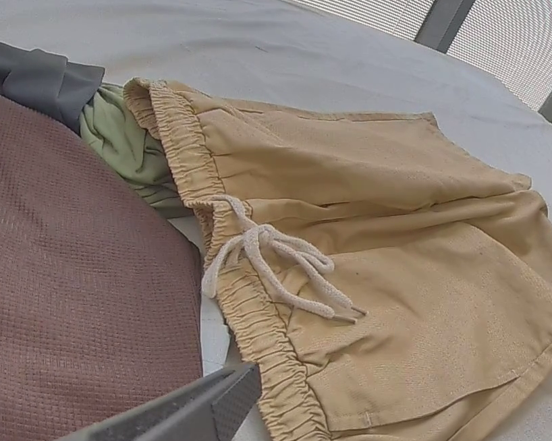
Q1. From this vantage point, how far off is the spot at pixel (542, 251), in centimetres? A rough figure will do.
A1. 34

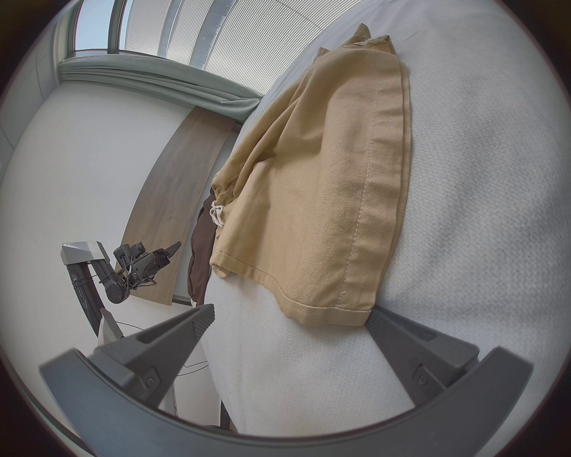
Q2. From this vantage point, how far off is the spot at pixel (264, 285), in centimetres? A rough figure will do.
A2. 14

